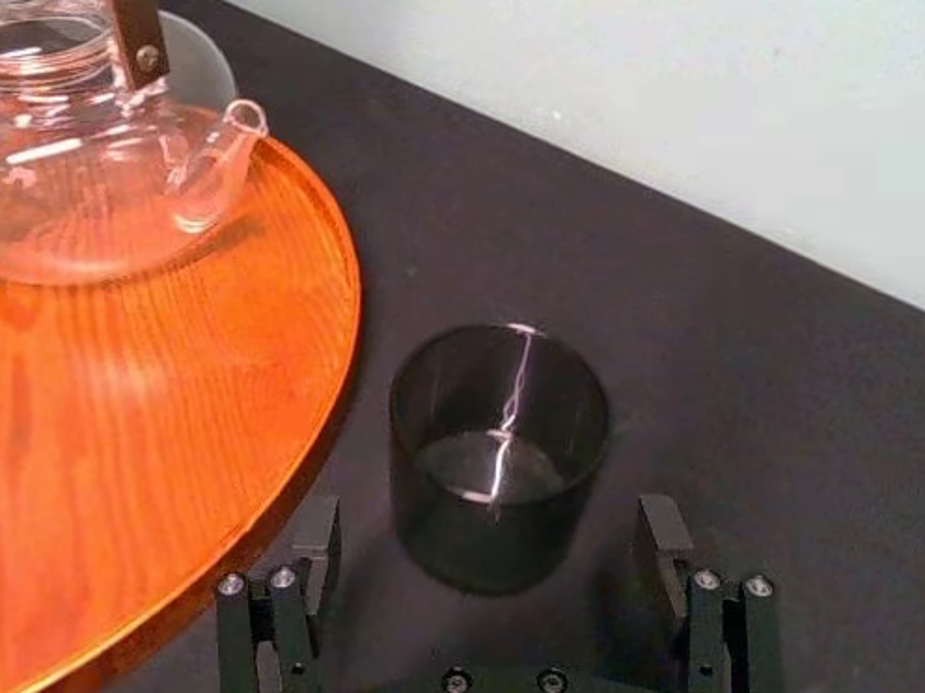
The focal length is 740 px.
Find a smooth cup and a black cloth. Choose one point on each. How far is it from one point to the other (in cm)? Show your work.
Smooth cup: at (498, 408), depth: about 26.0 cm
Black cloth: at (855, 449), depth: about 27.8 cm
Gap across the image: about 13.8 cm
Depth gap = 27.8 - 26.0 = 1.8 cm
Distance = sqrt(gap across the image^2 + depth gap^2) = sqrt(13.8^2 + 1.8^2) = 13.9 cm
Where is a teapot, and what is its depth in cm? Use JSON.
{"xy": [71, 133], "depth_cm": 26.9}
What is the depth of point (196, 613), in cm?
21.7
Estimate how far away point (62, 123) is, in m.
0.268
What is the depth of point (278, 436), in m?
0.261
